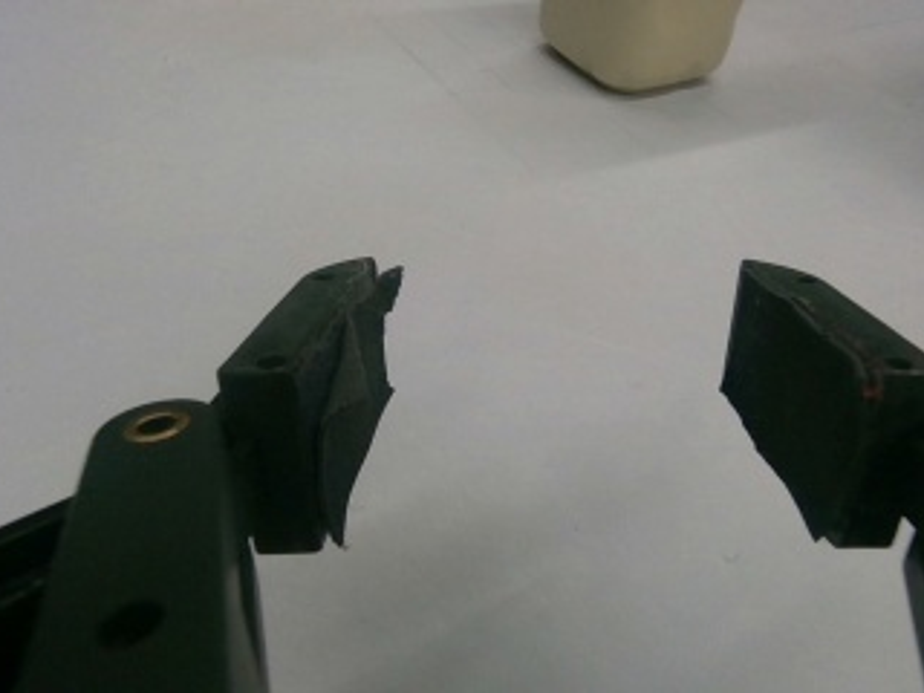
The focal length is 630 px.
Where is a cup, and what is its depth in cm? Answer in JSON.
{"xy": [642, 36], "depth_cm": 28.5}
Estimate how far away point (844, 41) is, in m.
0.406
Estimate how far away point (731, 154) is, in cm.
28.6
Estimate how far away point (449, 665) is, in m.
0.127
